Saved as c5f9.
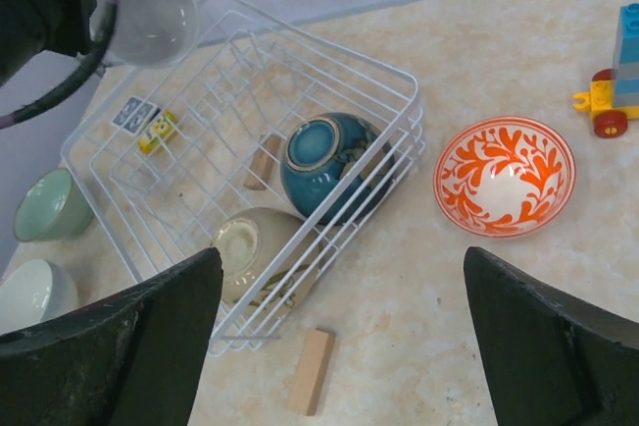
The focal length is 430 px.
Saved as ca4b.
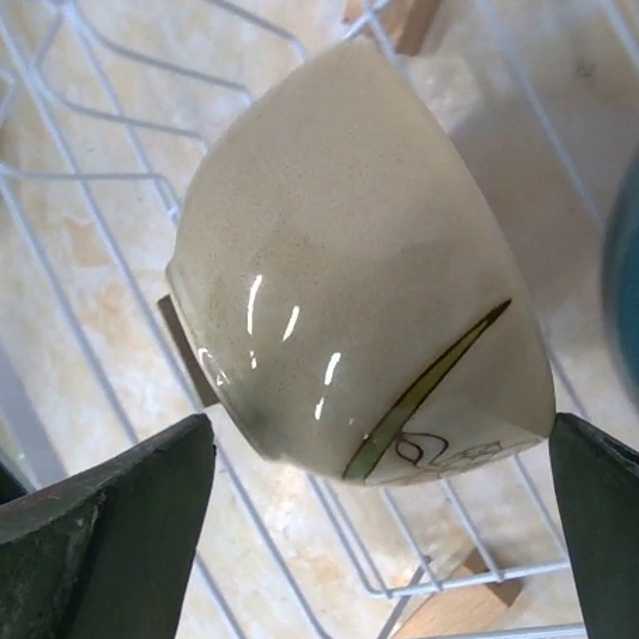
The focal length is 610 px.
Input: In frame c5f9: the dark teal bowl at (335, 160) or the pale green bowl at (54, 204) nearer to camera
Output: Looking at the dark teal bowl at (335, 160) and the pale green bowl at (54, 204), the camera sits closer to the dark teal bowl.
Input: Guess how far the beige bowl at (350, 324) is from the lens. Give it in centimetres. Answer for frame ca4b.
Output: Relative to the camera, the beige bowl at (350, 324) sits at a depth of 11.3 cm.
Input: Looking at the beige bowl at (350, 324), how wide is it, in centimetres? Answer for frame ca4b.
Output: The beige bowl at (350, 324) has a width of 6.8 cm.
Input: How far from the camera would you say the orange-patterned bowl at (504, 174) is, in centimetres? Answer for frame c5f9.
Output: The depth of the orange-patterned bowl at (504, 174) is 40.1 cm.
